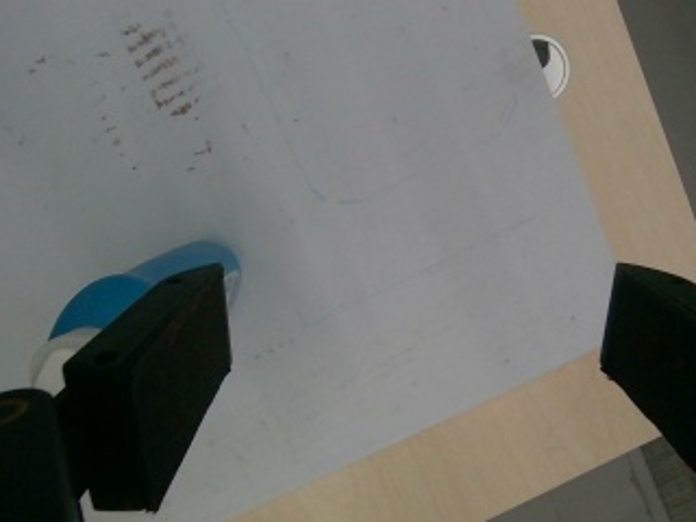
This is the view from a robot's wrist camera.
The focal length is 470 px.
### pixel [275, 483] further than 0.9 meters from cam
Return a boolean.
false

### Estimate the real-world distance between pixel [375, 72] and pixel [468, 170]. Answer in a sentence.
The real-world distance between pixel [375, 72] and pixel [468, 170] is approximately 0.104 meters.

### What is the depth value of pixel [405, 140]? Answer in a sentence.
Pixel [405, 140] sits 0.365 meters from the camera.

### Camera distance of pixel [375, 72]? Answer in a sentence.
From where the picture was taken, pixel [375, 72] is about 0.358 meters away.

